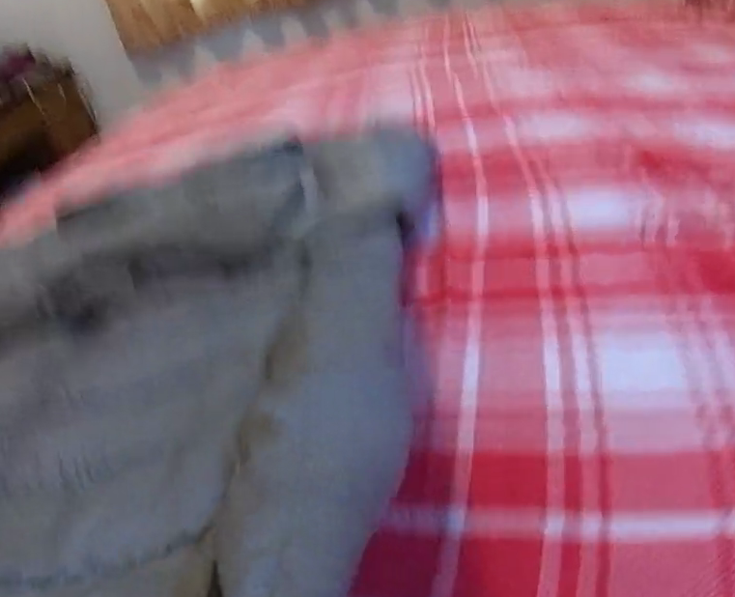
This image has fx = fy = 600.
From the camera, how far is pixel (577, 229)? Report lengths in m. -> 0.377 m
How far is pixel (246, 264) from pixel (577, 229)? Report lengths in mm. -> 220 mm
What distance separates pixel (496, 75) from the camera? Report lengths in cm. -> 75.8 cm
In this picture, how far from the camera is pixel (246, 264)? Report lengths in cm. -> 38.4 cm
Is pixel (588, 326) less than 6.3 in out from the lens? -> no
